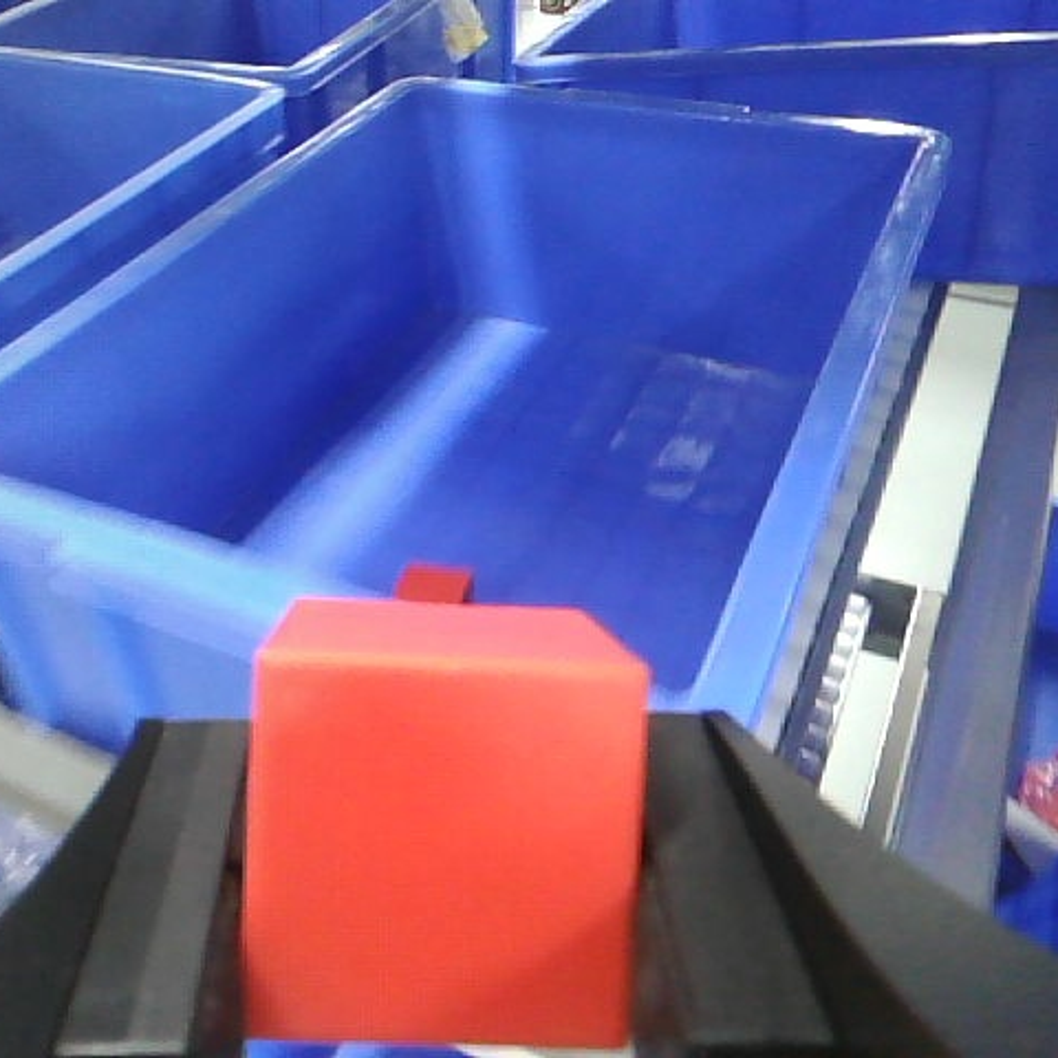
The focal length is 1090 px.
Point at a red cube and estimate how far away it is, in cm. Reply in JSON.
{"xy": [444, 794], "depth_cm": 9.3}
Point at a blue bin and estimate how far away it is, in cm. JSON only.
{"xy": [596, 397], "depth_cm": 71.6}
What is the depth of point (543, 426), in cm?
69.5
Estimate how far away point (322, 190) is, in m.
0.648
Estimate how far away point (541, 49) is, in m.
0.802
